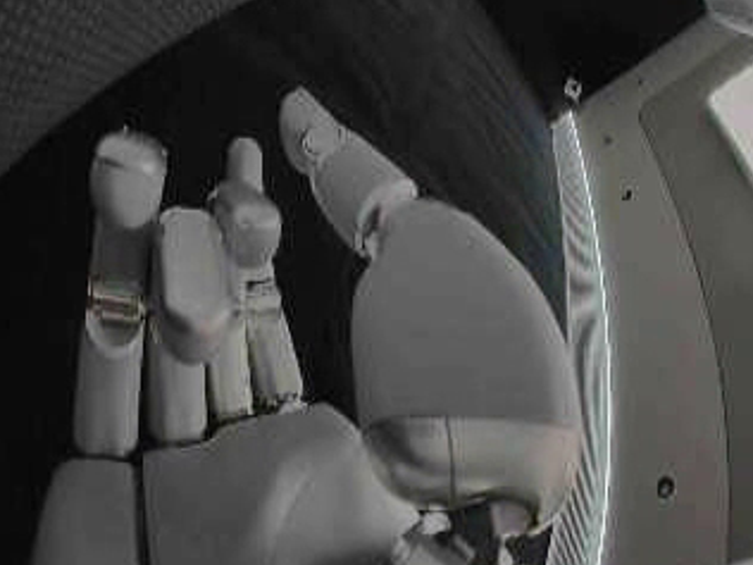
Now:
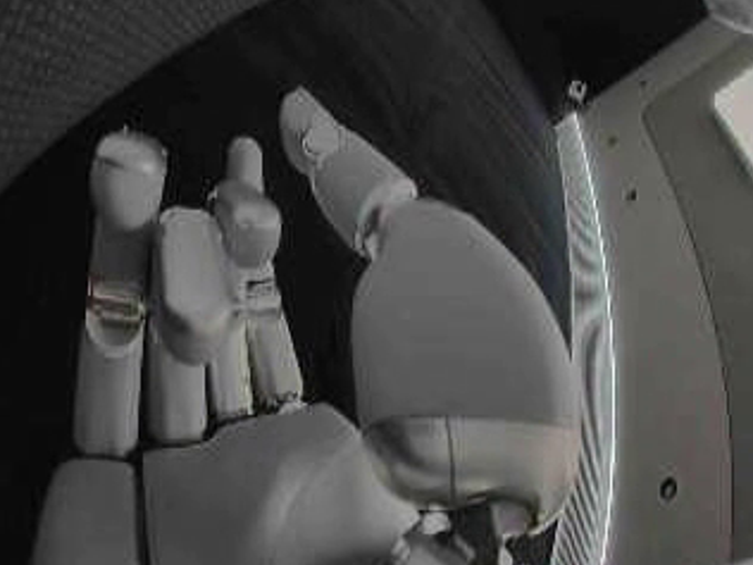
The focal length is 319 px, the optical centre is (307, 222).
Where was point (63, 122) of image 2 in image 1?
[49, 120]
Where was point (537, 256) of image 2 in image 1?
[536, 255]
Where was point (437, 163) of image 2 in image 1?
[433, 161]
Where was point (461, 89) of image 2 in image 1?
[456, 87]
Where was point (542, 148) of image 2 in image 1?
[537, 147]
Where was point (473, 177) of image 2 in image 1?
[468, 176]
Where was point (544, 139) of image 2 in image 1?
[540, 138]
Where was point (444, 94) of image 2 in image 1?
[440, 92]
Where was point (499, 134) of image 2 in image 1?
[495, 133]
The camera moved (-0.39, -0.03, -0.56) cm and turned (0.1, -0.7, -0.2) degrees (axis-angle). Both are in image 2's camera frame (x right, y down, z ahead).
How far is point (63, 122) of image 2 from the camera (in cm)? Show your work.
Same point in image 1: (49, 120)
Lens distortion: too large to triangulate
Depth ~ 17.6 cm
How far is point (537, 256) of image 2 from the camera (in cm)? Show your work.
Same point in image 1: (536, 255)
Lens distortion: too large to triangulate
Depth ~ 132.7 cm
